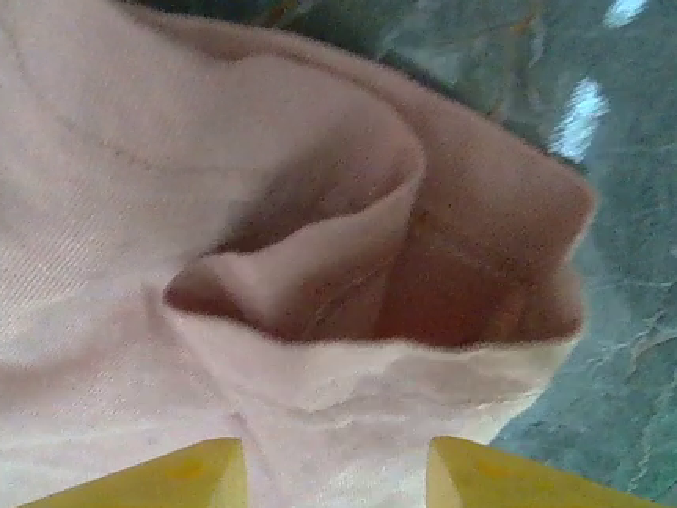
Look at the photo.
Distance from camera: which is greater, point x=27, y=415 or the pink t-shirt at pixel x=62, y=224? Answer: Point x=27, y=415
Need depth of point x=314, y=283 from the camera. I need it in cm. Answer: 10.0 cm
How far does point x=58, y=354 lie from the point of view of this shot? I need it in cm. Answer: 13.7 cm
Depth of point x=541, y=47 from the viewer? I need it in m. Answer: 0.084 m
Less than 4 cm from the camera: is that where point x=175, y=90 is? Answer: No
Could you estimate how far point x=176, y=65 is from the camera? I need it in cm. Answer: 8.7 cm
